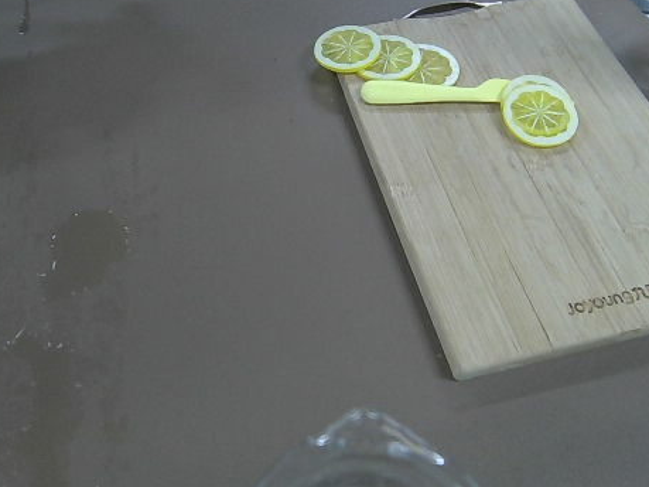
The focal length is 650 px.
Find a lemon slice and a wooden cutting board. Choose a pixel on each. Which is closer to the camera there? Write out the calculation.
Lemon slice: at (345, 47), depth ≈ 56.9 cm
Wooden cutting board: at (590, 241), depth ≈ 46.4 cm
Comparison: 46.4 < 56.9
Closer to the camera: wooden cutting board
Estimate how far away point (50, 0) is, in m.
0.641
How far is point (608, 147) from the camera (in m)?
0.512
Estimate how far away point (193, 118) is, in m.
0.554
